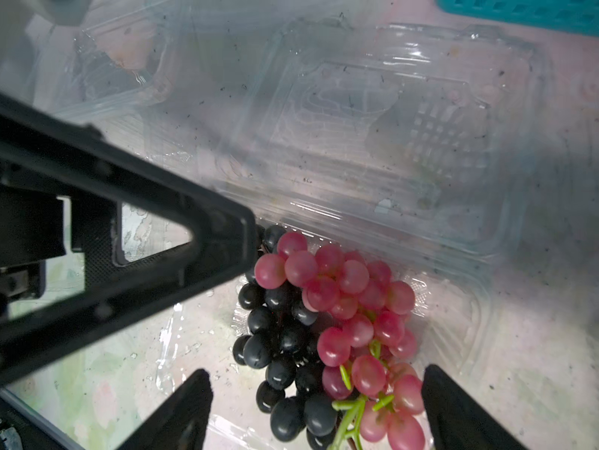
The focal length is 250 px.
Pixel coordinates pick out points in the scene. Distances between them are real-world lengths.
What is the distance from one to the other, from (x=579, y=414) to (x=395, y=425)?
0.388 ft

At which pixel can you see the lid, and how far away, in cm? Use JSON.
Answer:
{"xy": [374, 117], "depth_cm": 18.3}

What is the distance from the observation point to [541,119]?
15.3 cm

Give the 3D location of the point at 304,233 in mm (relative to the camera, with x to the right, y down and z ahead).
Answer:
(4, 7, 197)

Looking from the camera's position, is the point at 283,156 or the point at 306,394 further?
the point at 283,156

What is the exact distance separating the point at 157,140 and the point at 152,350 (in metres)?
0.18

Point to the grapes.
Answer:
(336, 312)

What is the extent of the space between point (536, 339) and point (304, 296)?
14.8cm

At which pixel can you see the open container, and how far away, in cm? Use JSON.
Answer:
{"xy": [471, 304], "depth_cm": 16.1}

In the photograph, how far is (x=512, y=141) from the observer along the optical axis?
15.7 cm

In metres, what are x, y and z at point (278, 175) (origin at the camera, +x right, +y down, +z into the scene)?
(-0.016, -0.037, 0.205)

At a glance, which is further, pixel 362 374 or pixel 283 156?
pixel 283 156

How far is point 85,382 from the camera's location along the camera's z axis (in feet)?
0.86

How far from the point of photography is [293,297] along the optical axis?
0.16 m

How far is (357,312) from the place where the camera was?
0.477 feet

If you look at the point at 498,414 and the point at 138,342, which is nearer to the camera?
the point at 498,414

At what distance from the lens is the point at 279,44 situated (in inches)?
8.19

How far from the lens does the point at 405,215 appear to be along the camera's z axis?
0.17 metres

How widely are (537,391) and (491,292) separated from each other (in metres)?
0.06

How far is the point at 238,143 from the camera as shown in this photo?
0.710 ft
